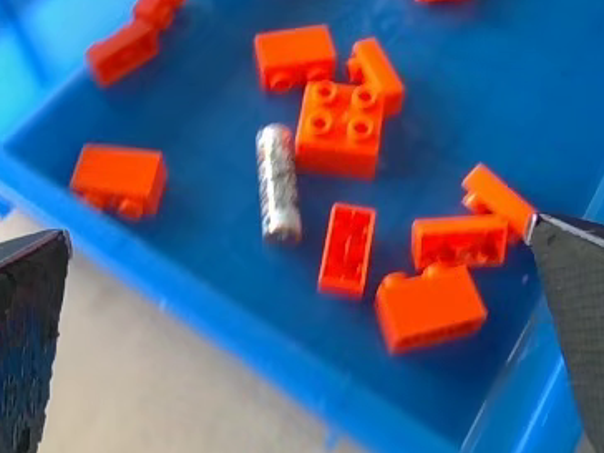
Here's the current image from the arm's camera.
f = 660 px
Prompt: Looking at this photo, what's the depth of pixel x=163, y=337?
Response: about 21.4 centimetres

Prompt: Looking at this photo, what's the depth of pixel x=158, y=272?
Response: about 16.1 centimetres

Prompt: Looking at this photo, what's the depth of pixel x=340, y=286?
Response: about 20.7 centimetres

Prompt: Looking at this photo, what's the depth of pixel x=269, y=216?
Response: about 21.9 centimetres

